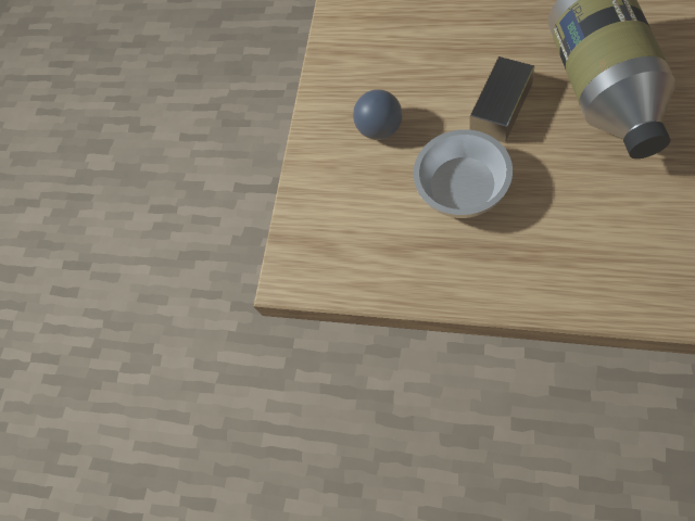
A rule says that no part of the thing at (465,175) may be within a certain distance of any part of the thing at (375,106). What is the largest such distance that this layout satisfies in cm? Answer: 3.5
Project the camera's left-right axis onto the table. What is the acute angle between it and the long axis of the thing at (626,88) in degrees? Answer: 80
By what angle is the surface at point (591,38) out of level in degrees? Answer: 36
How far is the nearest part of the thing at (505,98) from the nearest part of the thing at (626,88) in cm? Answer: 2.2
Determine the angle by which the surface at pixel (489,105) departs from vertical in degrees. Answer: 90
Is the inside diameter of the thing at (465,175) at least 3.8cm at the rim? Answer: yes
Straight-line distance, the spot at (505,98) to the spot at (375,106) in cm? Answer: 10.9
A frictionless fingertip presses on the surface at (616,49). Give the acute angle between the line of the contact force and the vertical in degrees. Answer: 14
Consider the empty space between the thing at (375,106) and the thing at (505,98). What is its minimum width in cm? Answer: 5.7
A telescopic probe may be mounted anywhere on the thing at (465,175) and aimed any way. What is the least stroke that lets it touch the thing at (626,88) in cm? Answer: 6.8
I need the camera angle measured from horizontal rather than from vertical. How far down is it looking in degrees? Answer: 65
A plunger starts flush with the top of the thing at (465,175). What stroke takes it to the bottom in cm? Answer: 2.2
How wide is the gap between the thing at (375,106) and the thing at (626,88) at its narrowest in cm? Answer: 13.9
